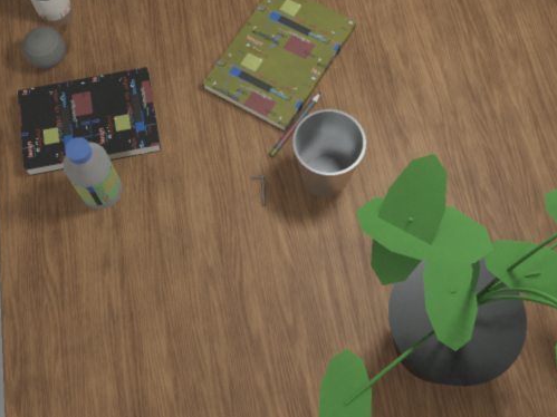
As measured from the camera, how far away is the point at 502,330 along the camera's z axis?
84.9cm

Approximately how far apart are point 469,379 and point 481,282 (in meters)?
0.107

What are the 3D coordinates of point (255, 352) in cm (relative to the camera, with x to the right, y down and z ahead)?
(-2.9, 17.9, 97.7)

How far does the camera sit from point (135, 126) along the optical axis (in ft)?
3.503

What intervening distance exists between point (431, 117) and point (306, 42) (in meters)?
0.208

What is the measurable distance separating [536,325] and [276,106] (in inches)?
17.43

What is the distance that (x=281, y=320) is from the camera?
3.252ft

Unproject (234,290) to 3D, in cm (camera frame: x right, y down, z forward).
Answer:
(-5.6, 10.5, 100.5)

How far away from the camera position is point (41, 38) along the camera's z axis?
1074 mm

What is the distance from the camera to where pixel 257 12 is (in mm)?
1135

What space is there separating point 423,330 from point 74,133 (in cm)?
54.1

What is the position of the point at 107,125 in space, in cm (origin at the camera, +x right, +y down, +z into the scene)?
(-23.6, -11.5, 106.9)

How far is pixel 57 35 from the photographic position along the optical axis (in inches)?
42.92

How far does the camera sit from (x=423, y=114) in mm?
1092

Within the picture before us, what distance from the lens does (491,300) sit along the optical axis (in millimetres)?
747

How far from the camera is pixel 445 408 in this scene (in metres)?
0.952
